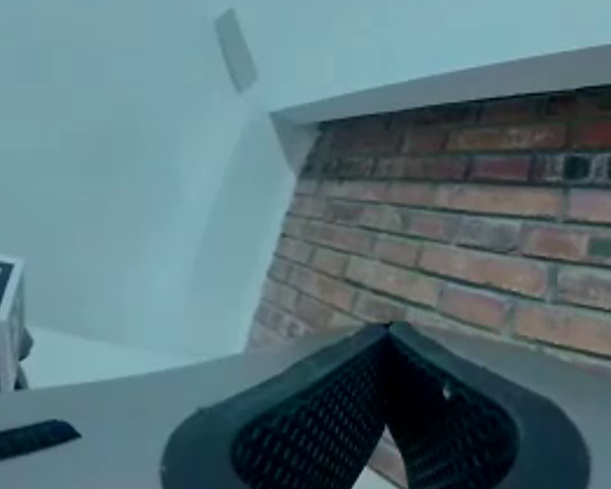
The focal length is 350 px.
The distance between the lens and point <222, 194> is 0.916 metres.
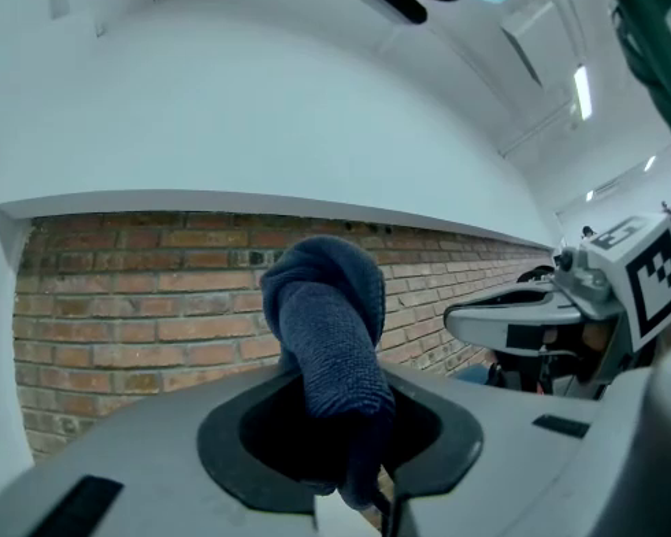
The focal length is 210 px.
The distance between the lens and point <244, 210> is 0.488 metres.
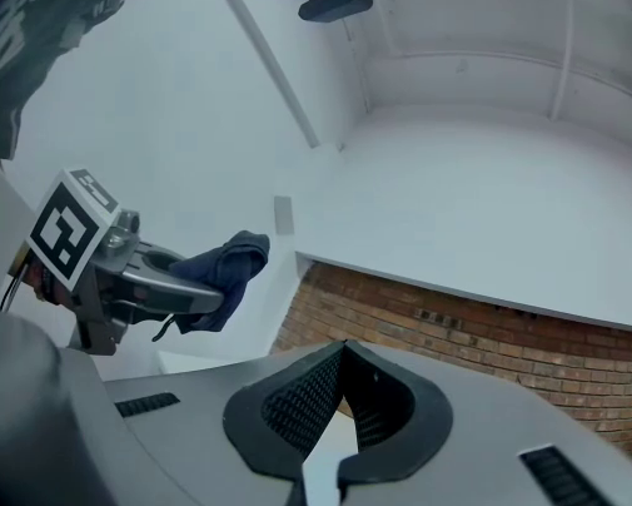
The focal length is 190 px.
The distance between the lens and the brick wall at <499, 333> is 0.544 metres.
